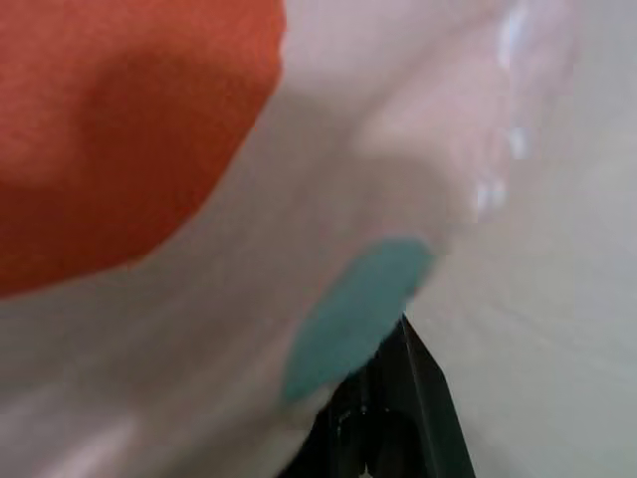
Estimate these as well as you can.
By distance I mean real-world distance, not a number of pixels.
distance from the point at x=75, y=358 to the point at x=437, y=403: 7.5 centimeters
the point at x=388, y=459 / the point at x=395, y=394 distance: 1.0 centimeters
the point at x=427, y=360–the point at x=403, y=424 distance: 1.5 centimeters
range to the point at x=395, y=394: 6.8 centimeters
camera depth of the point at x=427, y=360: 7.6 centimeters
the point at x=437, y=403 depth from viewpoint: 6.9 centimeters
